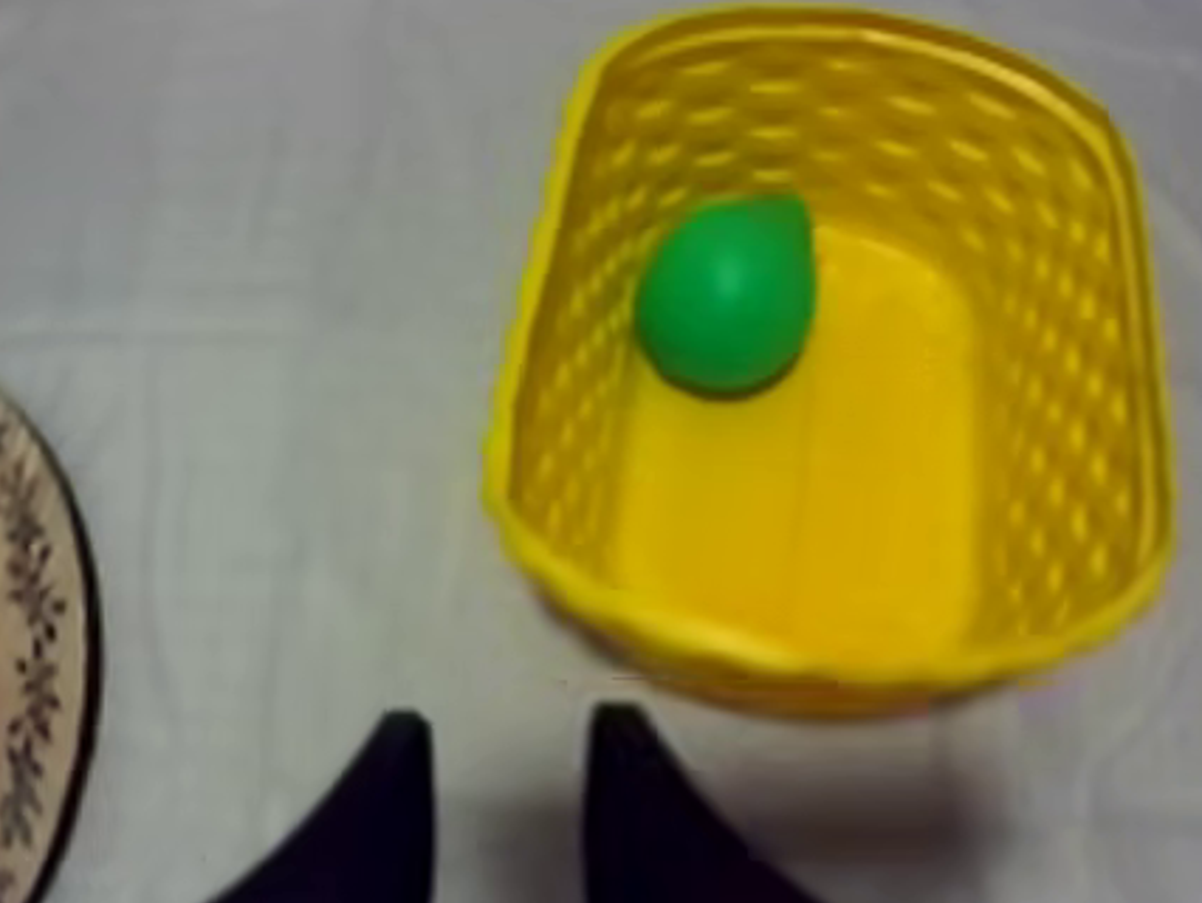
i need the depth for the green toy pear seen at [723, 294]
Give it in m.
Estimated at 0.355 m.
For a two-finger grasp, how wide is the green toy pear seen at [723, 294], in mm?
I'd put it at 61 mm.
